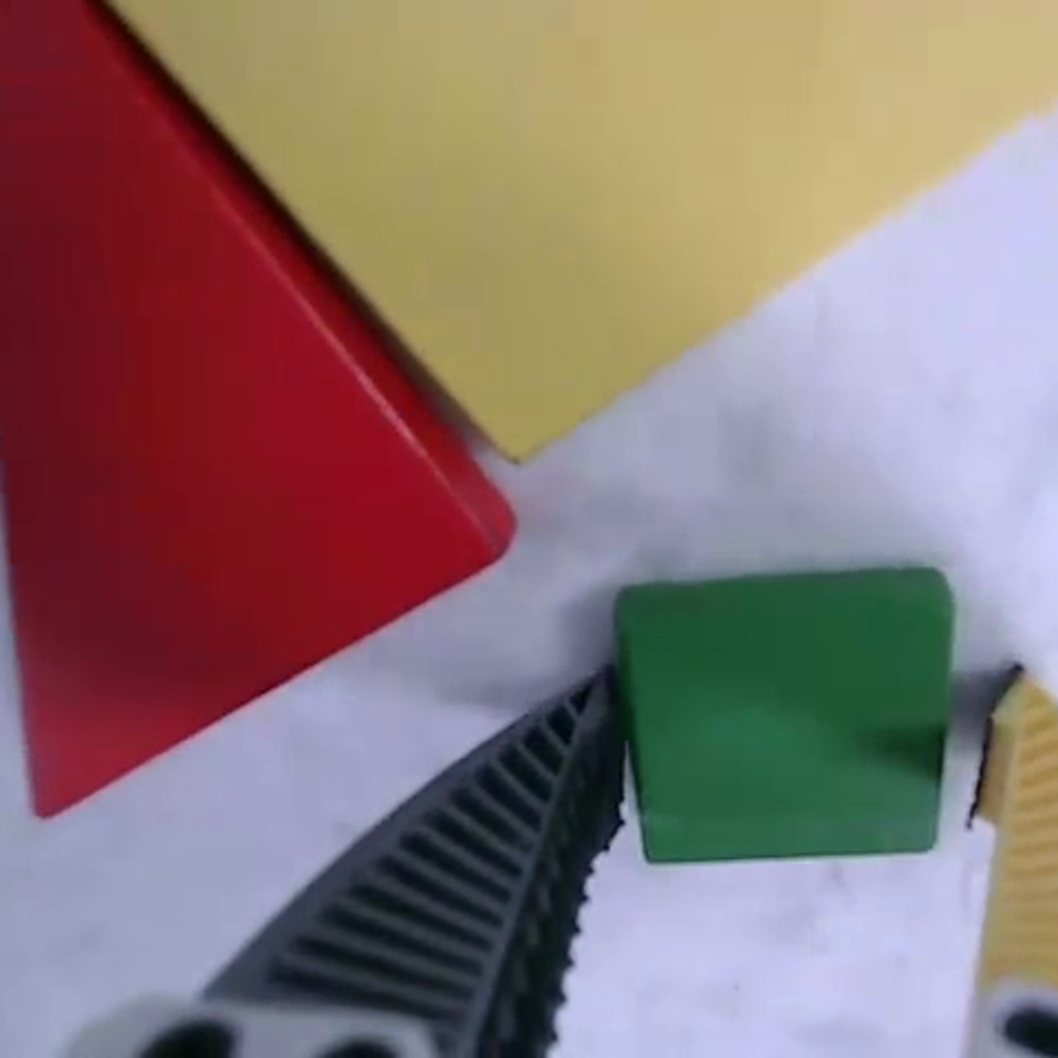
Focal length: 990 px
need width of the green square
A) 7.8 cm
B) 3.6 cm
B

What distance is the red triangle from the camera at?
A) 5.7 cm
B) 9.4 cm
C) 15.4 cm
D) 3.5 cm
B

How far does the green square lie from the point of view of this shot?
A) 10.9 cm
B) 5.2 cm
A

